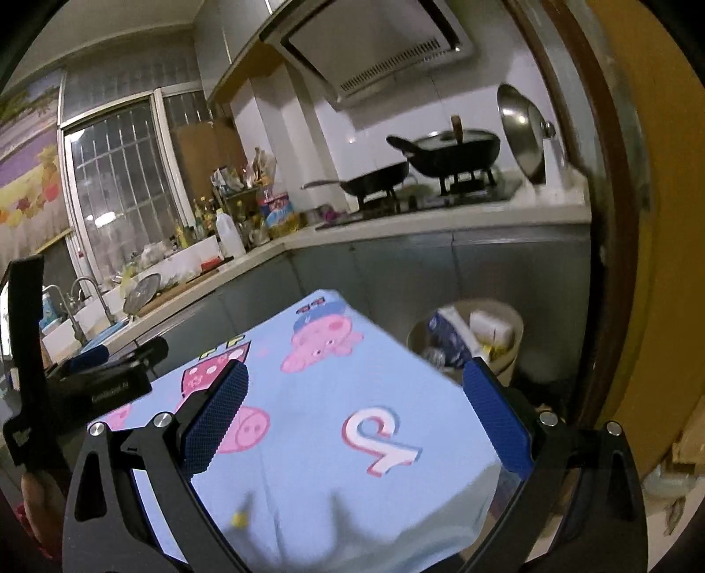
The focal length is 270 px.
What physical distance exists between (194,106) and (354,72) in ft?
4.41

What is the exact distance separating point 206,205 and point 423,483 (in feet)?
5.54

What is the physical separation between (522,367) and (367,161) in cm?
117.9

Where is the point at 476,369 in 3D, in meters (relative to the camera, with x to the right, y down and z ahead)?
(0.050, 0.033, 0.101)

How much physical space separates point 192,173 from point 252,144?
1.383ft

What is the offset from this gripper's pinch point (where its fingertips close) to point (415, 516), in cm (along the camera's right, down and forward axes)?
(5.7, 18.6, 6.2)

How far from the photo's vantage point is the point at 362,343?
1.556 feet

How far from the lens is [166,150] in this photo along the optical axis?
1.20 m

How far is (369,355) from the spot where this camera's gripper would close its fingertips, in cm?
31.7

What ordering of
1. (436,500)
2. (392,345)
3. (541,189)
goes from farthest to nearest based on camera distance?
(541,189), (392,345), (436,500)

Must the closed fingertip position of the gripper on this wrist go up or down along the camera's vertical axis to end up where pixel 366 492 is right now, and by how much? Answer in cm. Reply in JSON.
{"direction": "down", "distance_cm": 18.1}

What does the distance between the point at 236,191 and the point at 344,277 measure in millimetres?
868

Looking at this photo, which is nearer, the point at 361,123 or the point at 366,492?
the point at 366,492

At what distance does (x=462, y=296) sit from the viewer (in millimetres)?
720

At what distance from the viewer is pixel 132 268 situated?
111.3 cm

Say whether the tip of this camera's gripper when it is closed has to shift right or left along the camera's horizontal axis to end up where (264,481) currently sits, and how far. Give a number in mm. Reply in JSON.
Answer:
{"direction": "left", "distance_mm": 115}

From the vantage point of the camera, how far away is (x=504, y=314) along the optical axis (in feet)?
1.52

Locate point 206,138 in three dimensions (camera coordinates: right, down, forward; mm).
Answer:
(-985, -998, 1407)

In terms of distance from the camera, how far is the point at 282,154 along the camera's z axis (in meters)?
1.40

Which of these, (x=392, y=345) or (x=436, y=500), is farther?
(x=392, y=345)

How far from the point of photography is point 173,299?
85.5 centimetres

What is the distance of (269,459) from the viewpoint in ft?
0.97

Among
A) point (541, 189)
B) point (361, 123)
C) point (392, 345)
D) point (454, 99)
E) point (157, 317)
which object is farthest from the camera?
point (361, 123)

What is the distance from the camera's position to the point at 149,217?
1.31 m

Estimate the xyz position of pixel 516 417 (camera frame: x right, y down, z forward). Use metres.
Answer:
(0.051, 0.041, 0.069)

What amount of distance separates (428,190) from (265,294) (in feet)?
2.85

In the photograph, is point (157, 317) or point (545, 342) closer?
point (545, 342)
